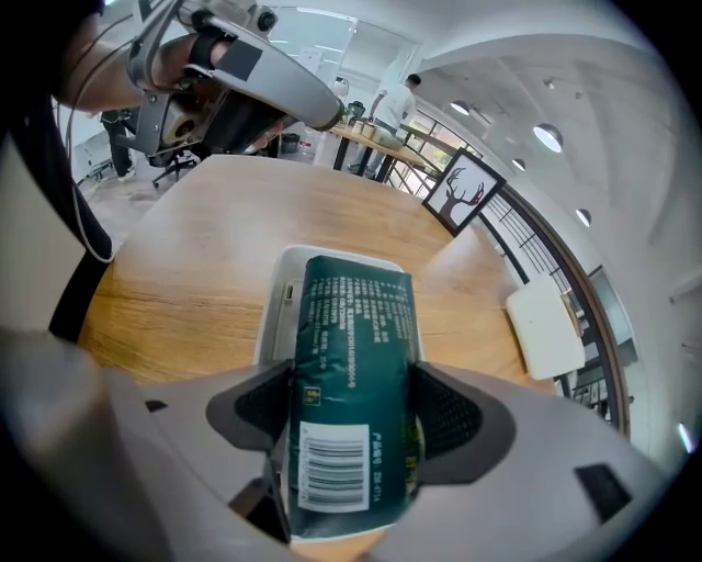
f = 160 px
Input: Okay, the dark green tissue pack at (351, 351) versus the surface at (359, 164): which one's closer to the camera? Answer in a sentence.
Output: In the comparison between the dark green tissue pack at (351, 351) and the surface at (359, 164), the closer to the camera is the dark green tissue pack at (351, 351).
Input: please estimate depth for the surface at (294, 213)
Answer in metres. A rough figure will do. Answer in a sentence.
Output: The depth of the surface at (294, 213) is 0.26 metres.
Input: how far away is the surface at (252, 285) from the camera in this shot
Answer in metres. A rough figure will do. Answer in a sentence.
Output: The surface at (252, 285) lies at roughly 0.17 metres from the camera.
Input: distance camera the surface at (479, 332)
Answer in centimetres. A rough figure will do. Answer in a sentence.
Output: The range from the camera to the surface at (479, 332) is 26 centimetres.
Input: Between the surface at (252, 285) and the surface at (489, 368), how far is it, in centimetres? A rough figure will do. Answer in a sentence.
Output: The segment joining the surface at (489, 368) and the surface at (252, 285) has a length of 38 centimetres.
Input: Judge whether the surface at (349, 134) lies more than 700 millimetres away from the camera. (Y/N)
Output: Y
